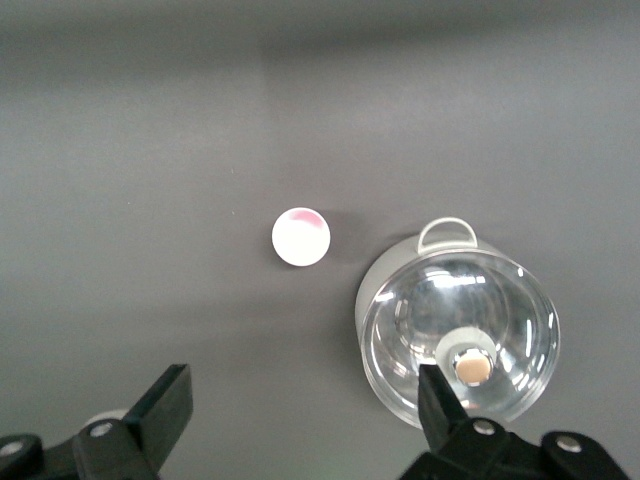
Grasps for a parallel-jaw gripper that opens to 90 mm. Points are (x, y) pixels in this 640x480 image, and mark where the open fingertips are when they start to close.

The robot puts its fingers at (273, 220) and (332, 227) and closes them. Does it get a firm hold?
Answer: Yes

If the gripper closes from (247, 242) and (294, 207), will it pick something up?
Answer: No

